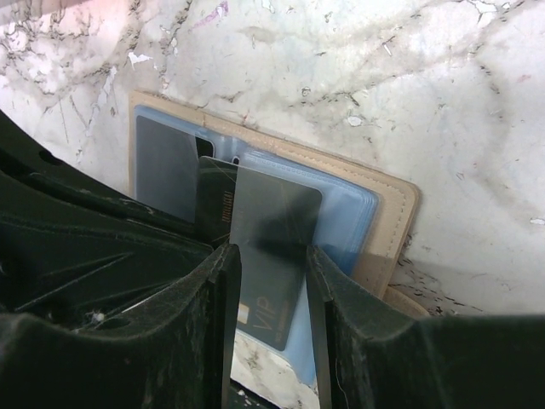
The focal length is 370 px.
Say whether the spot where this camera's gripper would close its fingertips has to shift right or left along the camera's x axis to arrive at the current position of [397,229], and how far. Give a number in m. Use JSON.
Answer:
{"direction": "right", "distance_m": 0.044}

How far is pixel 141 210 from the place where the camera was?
161 millimetres

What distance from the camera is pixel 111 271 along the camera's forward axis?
15.4 cm

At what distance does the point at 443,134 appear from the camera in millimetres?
115

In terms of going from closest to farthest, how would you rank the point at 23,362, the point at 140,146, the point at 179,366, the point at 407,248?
the point at 23,362, the point at 179,366, the point at 407,248, the point at 140,146

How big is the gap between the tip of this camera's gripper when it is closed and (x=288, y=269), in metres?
0.01

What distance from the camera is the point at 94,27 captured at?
0.707 ft

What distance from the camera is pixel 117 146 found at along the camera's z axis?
9.03 inches

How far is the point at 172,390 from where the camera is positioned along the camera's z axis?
66 millimetres

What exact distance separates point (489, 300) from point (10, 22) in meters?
0.35

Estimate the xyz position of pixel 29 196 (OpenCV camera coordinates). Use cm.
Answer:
(-8.7, -0.3, 13.4)

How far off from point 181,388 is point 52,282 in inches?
4.14

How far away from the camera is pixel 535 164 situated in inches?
4.03

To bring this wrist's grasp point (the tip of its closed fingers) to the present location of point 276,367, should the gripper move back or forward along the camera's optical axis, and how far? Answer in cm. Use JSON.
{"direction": "forward", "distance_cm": 4.0}

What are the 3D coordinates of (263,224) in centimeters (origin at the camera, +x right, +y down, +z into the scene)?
(-0.4, 0.9, 15.8)

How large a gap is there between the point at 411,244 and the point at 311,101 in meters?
0.07

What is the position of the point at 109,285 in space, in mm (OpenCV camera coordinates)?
(-68, 34, 156)

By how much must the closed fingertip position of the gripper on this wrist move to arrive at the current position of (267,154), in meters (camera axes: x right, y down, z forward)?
(-0.002, -0.041, 0.006)

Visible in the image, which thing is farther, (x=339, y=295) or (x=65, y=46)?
(x=65, y=46)

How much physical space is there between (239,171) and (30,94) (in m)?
0.22

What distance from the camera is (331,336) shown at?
0.07 m

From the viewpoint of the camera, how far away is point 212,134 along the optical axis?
170mm

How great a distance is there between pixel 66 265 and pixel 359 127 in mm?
125

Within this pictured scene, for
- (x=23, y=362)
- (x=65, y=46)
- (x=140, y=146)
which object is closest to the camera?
(x=23, y=362)

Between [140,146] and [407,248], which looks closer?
[407,248]

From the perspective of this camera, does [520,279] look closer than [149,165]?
Yes

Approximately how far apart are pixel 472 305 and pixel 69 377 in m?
0.12
